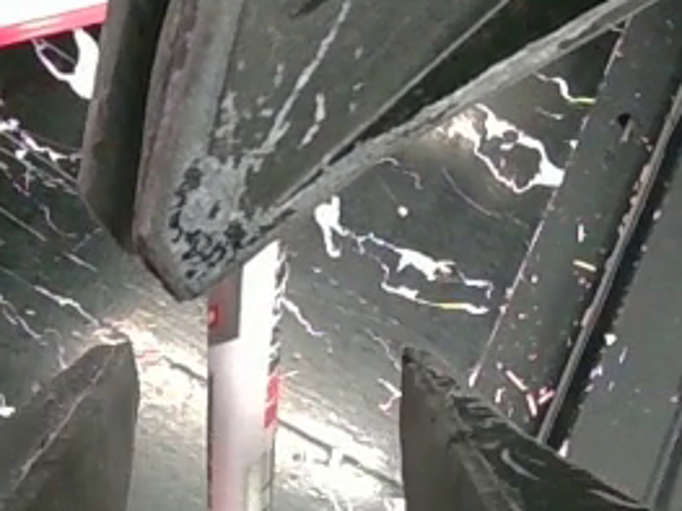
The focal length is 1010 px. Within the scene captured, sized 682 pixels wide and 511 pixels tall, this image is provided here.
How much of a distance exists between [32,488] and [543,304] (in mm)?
338

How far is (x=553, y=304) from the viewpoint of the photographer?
0.41 meters

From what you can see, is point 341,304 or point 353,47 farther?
point 341,304

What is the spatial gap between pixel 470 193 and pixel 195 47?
29.5 cm

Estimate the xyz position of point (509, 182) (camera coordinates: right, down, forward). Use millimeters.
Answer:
(66, -29, 403)

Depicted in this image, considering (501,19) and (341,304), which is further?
(341,304)

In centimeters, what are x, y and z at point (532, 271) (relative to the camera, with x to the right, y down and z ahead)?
(7.6, 0.6, 40.9)

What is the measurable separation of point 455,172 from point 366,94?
27.4cm

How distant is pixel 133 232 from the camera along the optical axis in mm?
118

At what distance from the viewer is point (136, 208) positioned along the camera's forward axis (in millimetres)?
117

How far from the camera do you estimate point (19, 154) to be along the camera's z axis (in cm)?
34.1

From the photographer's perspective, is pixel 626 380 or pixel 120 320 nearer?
pixel 120 320

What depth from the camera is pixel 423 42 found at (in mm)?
128

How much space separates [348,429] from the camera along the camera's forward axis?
368 mm

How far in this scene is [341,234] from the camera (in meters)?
0.38

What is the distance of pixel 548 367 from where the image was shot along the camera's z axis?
41.4 centimetres

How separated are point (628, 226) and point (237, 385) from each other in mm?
323

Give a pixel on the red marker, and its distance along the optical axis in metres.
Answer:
(242, 494), 0.146 metres
